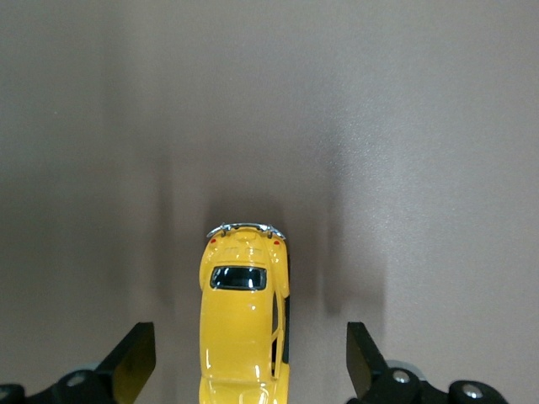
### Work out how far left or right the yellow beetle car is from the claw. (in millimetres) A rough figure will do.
2 mm to the left

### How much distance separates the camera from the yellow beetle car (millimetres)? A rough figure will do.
about 150 mm

